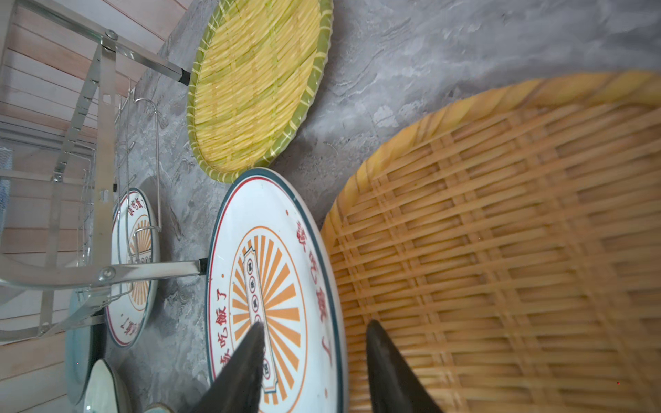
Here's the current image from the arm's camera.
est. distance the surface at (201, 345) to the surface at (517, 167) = 286 millimeters.
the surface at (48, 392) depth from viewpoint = 570 millimeters.
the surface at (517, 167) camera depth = 91 millimeters.
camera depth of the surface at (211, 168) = 220 millimeters.
